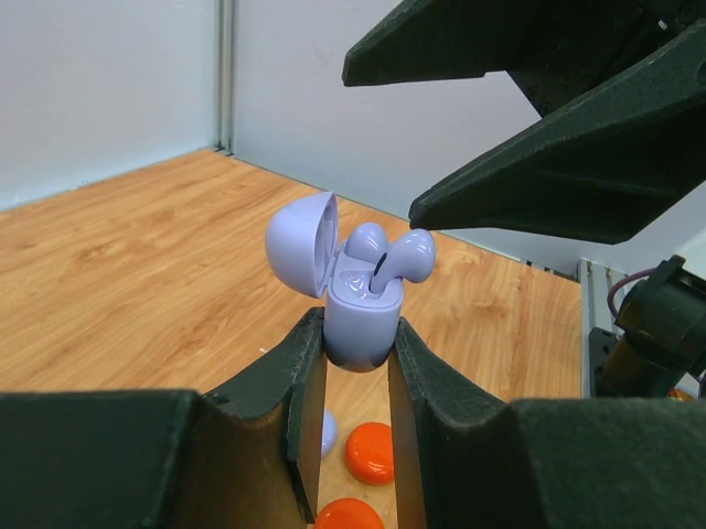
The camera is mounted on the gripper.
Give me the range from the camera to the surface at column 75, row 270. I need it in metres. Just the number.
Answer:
0.467
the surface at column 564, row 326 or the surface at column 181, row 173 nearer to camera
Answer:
surface at column 564, row 326
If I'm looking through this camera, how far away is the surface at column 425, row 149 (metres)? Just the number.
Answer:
0.754
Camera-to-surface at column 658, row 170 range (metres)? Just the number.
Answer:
0.129
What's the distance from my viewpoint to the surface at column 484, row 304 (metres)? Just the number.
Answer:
0.558
